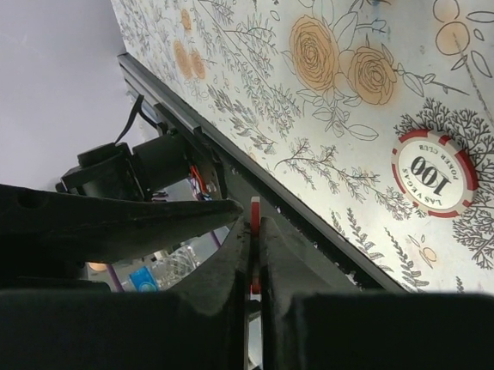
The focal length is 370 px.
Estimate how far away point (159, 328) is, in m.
0.031
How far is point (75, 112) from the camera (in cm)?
68.5
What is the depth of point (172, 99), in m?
0.478
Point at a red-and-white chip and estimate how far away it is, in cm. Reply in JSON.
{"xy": [433, 169], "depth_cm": 15.4}
